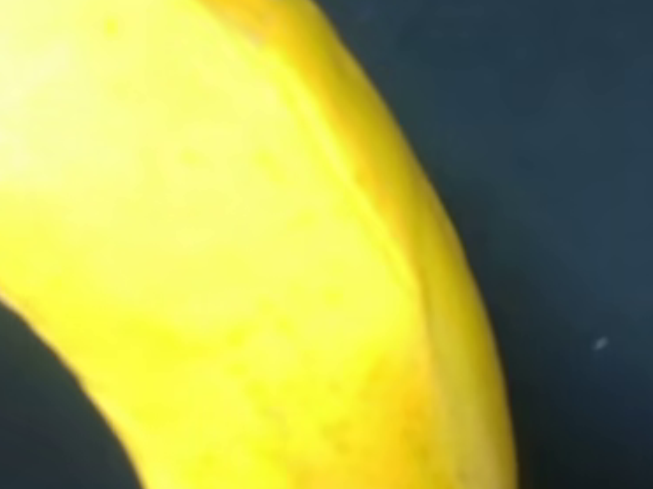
### From the spot at (398,44), how far is the spot at (639,472) in inches? Number only.
5.5

### how far away is the spot at (639,472) from the camera in this shot
I need it in inches. Number only.
12.2

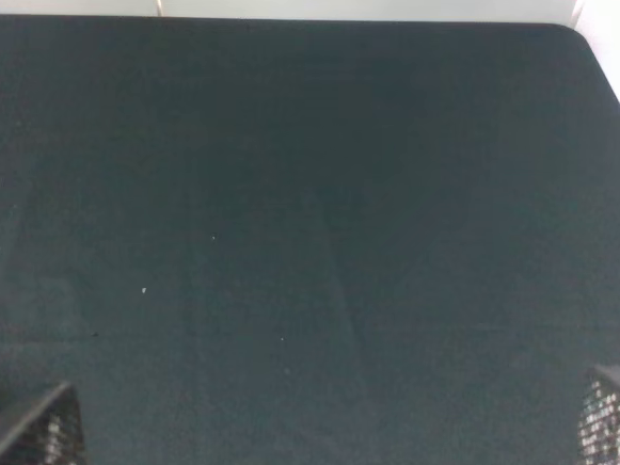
### From the spot at (3,167), how far is the spot at (100,106) in inches? Number only.
3.8

### how far away is the spot at (603,38) from the camera in this shot
I need it in inches. Number only.
24.1

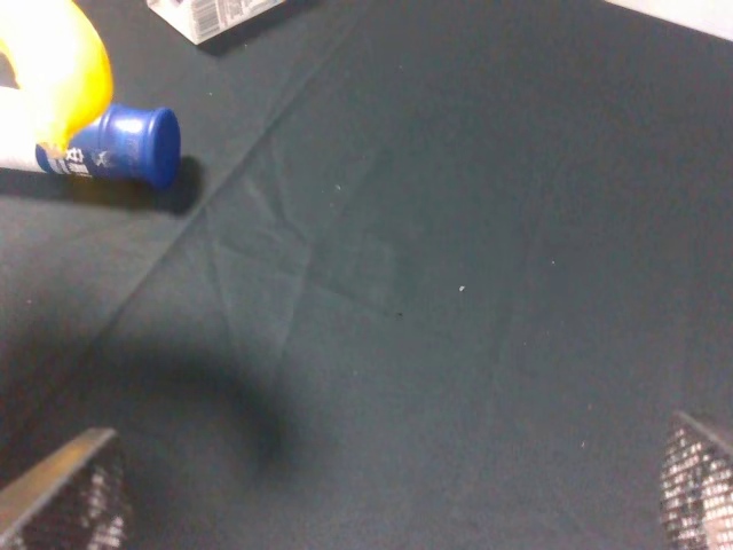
### From the spot at (365,339), how far is the spot at (152,70) in inches? Number only.
10.7

### how far away is the spot at (64,115) from the camera in this shot
I need it in inches. Number only.
11.4

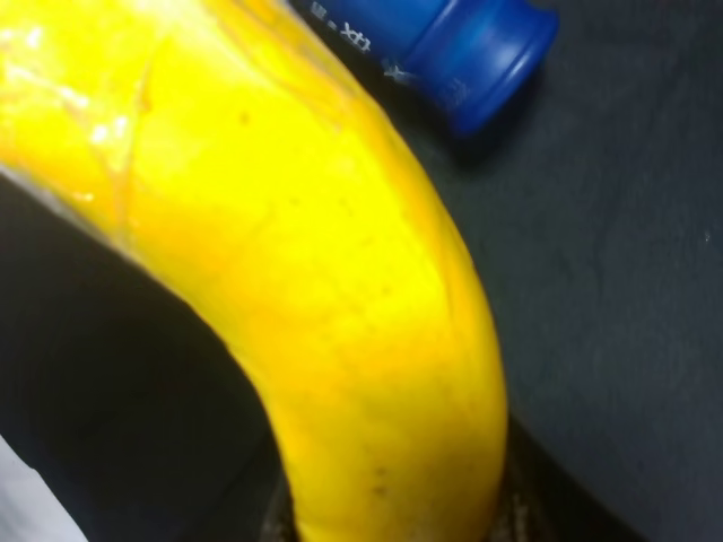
### From the spot at (357,76), how far is the spot at (44,317) in inches? Number only.
6.3

### how far away is the spot at (26,326) from the camera in this shot
I need it in inches. Number only.
11.2

